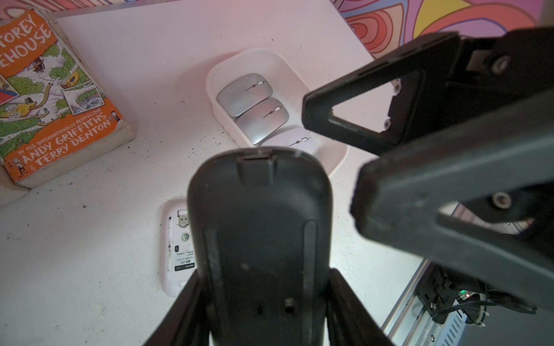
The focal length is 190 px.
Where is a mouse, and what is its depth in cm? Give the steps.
Location: (251, 89)
Edges: (235, 79), (252, 106)
Size in the image = sqrt((252 - 235)^2 + (106 - 79)^2) = 32 px
Actual size ≈ 6.2 cm
Depth = focal length * actual size / size in the image = 190 * 6.2 / 32 = 36.8 cm
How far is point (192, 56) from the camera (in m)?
0.376
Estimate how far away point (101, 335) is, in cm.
22.6
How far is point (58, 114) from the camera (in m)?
0.254
